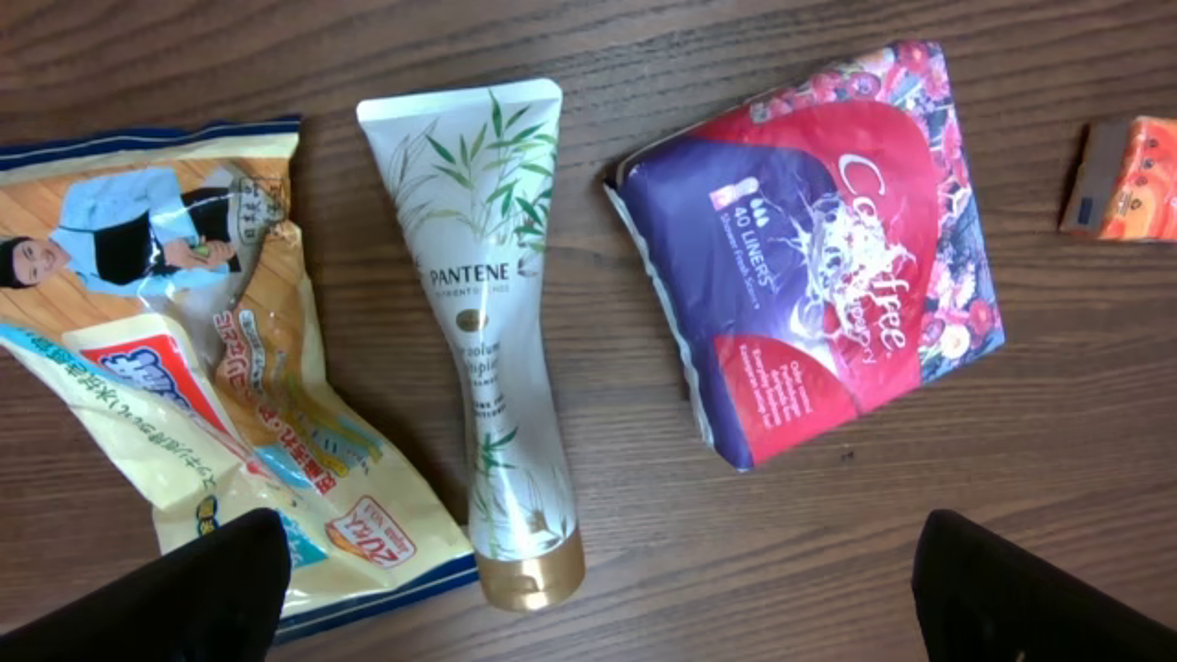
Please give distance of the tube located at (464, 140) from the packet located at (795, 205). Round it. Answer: Just about 12cm.
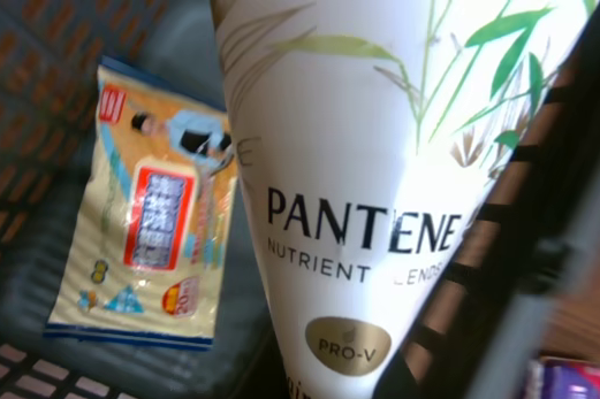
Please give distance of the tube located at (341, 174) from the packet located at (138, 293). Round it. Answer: Just about 32cm.
